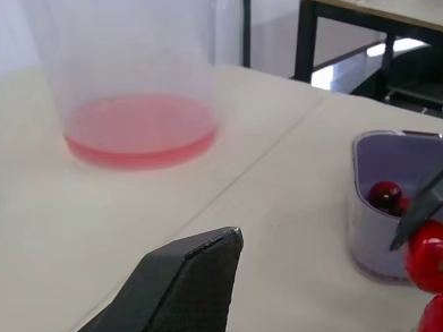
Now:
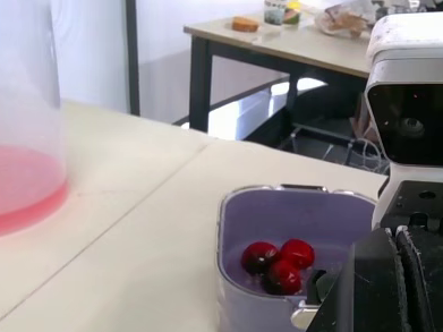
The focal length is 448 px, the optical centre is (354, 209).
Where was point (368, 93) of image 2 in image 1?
moved
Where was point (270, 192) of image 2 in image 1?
[393, 136]
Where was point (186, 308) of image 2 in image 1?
[321, 233]
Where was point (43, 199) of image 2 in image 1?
[199, 140]
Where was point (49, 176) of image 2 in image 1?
[202, 120]
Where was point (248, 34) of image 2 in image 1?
out of view
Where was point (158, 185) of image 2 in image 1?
[286, 132]
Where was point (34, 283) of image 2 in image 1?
[200, 205]
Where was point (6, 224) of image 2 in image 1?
[174, 159]
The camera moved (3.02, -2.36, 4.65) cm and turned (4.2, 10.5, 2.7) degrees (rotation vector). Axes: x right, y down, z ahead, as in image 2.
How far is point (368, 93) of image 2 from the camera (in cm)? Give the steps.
Same point in image 1: it moved, so can't triangulate
Depth by eye ≈ 13.2 cm
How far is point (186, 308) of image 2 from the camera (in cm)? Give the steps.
Same point in image 1: (321, 233)
Lens distortion: small
With the camera's turn undone = (321, 233) rotated by (-4.2, -10.5, -2.7) degrees = (238, 271)
Shift in x = 238 - 186 = 52 px
Pixels from centre = 238 - 354 = -116 px
Depth = (focal length × move right - pixels from centre × move ahead) / shift = (448 × 3.02 - (-116) × 4.65) / 52 = (1352.96 - (-539.4)) / 52 = 1892.36 / 52 = 36.4 cm
